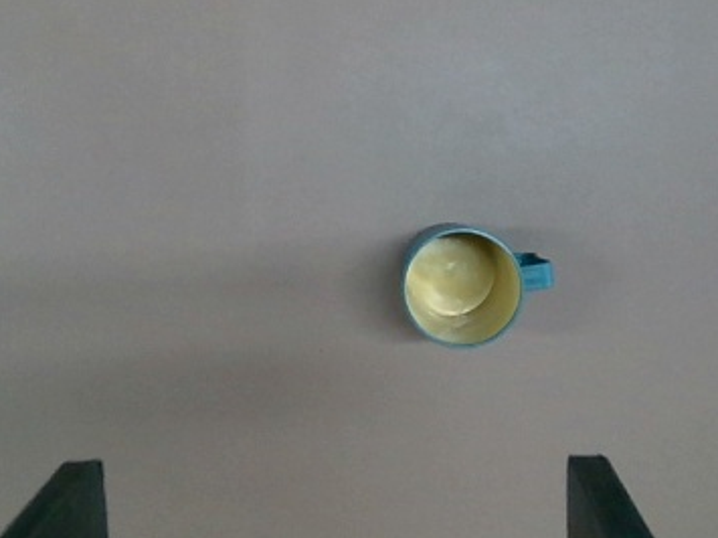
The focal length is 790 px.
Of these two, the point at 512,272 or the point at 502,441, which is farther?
the point at 502,441

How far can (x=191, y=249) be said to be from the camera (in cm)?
63.0

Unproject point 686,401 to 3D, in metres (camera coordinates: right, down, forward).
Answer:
(0.265, 0.106, 0.635)

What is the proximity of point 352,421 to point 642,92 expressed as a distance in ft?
1.15

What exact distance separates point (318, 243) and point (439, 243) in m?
0.10

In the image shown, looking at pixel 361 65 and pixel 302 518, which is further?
pixel 302 518

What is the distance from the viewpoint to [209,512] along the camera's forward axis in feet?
2.16

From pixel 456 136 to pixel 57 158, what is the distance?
1.038 ft

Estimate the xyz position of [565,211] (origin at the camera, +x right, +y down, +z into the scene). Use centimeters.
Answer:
(16.5, -4.6, 61.7)

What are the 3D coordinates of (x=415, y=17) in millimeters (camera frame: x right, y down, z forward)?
(45, -199, 600)

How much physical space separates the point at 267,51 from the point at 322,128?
0.07m

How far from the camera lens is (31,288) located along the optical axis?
63.7cm

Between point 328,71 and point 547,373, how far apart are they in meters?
0.30

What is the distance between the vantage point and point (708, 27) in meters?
0.59

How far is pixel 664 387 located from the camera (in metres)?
0.63

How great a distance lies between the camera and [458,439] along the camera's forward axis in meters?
0.64

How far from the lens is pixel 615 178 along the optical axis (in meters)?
0.61

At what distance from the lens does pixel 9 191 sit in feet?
2.06

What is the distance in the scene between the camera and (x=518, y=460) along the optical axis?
0.65m

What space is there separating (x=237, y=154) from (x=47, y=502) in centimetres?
50.0

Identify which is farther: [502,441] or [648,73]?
[502,441]
